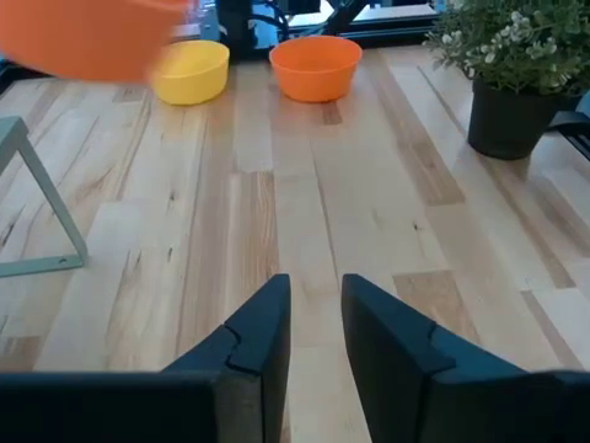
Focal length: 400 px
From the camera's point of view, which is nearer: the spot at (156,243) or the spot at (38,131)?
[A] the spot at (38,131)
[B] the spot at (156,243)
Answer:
B
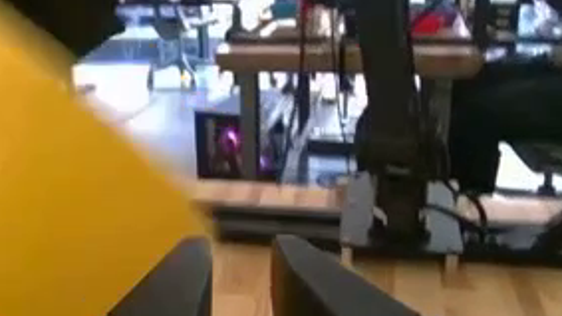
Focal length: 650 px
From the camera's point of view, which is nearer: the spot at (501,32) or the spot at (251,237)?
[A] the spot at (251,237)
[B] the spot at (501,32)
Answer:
A
